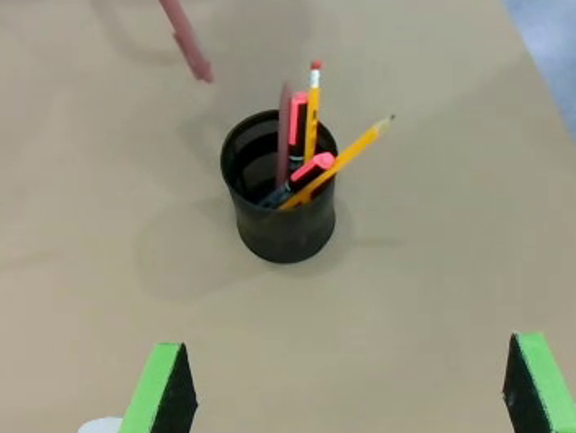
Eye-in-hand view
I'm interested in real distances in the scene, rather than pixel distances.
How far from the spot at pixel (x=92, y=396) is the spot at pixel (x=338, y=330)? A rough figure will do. Somewhere around 20 centimetres.
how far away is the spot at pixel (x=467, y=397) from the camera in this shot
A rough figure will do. I'd estimate 43 centimetres.
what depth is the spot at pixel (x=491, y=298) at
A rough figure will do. Maybe 46 centimetres.
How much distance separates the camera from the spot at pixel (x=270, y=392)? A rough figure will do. 44 centimetres.
